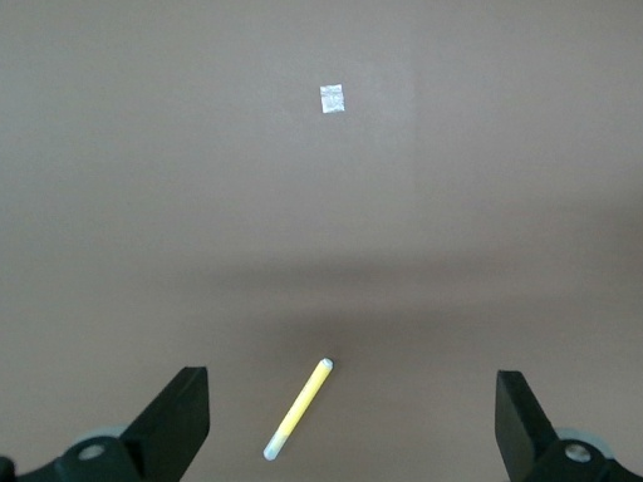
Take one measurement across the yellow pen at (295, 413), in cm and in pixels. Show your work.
Actual size ≈ 13.9 cm
Edge pixels: (266, 459), (330, 359)
Size in pixels = sqrt((330 - 266)^2 + (459 - 359)^2) = 119 px
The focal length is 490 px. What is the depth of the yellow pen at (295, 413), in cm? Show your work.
Depth = focal length * actual size / size in pixels = 490 * 13.9 / 119 = 57.2 cm
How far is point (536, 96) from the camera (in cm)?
55.3
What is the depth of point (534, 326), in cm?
57.2
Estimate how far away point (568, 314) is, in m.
0.573
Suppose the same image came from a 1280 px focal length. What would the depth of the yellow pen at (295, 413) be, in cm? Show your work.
Depth = focal length * actual size / size in pixels = 1280 * 13.9 / 119 = 149.5 cm
